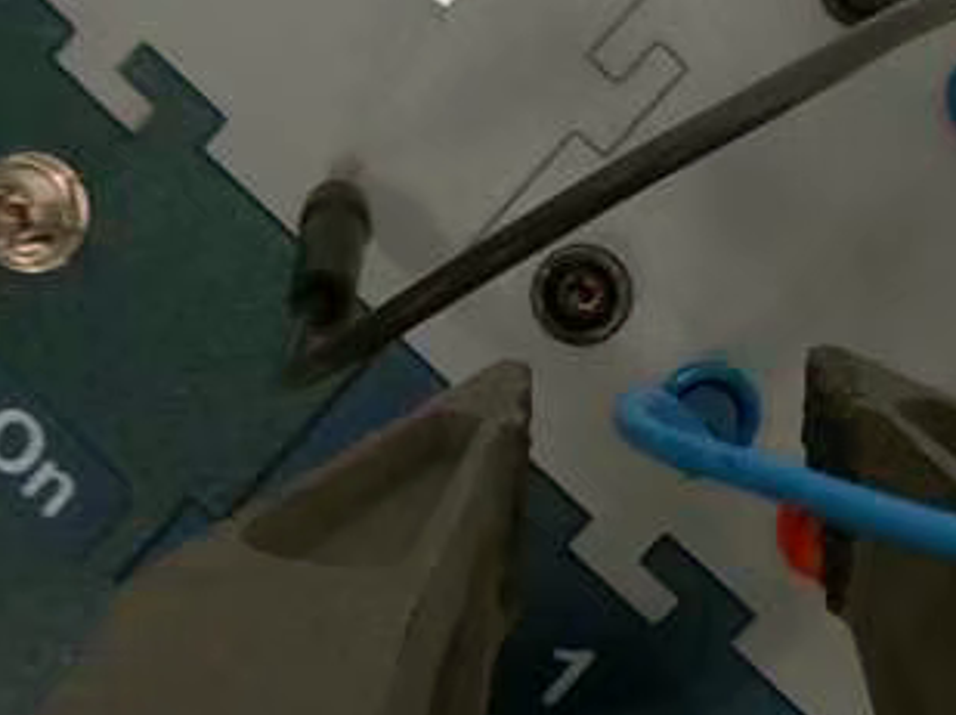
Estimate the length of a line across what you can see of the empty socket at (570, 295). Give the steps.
Actual span ≈ 1.3 cm
Opposite edges: (533, 295), (632, 295)
Apparent span = 632 − 533 = 99 px
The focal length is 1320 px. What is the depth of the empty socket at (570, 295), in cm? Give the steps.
Depth = focal length × actual span ÷ apparent span = 1320 × 1.3 ÷ 99 = 17.3 cm
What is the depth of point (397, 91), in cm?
18.2
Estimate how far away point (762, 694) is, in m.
0.177
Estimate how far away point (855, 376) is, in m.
0.129
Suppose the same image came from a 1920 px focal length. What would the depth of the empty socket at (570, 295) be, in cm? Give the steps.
Depth = focal length × actual span ÷ apparent span = 1920 × 1.3 ÷ 99 = 25.2 cm
